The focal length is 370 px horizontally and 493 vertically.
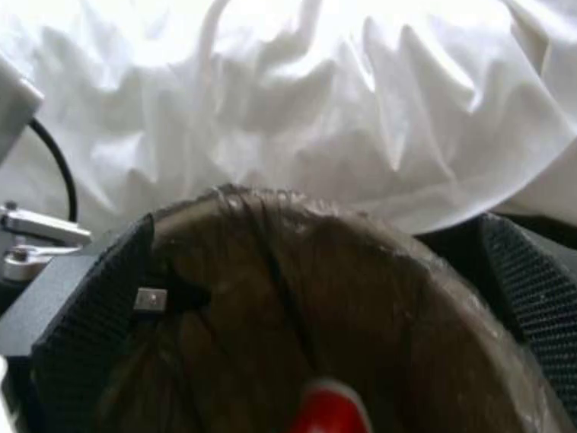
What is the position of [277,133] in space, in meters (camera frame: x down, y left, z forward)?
(-0.066, 0.012, 0.391)

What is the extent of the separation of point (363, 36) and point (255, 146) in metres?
0.141

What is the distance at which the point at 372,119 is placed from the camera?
384 mm

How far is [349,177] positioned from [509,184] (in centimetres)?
16.4

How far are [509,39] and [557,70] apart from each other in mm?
50

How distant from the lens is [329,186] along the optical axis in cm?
40.0

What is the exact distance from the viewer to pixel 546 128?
1.196ft

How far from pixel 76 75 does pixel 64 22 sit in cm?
4.2

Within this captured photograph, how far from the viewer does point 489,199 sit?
15.25 inches

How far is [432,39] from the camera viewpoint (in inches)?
14.74

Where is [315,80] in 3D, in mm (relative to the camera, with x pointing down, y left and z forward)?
(-106, -28, 381)

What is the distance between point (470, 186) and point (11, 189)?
47.4 centimetres

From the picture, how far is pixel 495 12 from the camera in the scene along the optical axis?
14.41 inches

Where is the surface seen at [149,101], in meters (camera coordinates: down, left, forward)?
(-0.089, 0.143, 0.378)

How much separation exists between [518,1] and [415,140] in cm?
13.8

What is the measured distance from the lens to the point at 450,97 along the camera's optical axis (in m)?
0.375

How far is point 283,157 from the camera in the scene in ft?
1.301

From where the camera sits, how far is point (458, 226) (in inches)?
16.17
